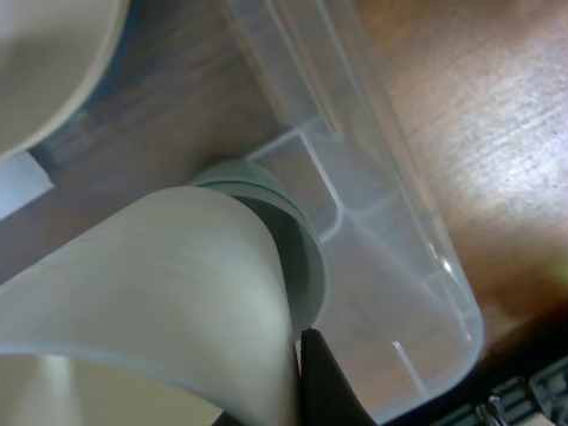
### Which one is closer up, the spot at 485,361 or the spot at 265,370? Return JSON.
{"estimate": "spot at 265,370"}

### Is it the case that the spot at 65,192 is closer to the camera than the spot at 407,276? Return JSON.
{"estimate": true}

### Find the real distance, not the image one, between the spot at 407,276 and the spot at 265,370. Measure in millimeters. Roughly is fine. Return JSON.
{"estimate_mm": 238}

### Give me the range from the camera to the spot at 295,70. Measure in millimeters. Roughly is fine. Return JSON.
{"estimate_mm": 229}

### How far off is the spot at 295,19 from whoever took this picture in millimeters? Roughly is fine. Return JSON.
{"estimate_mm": 219}

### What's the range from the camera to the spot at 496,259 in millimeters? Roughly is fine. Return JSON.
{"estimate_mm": 291}

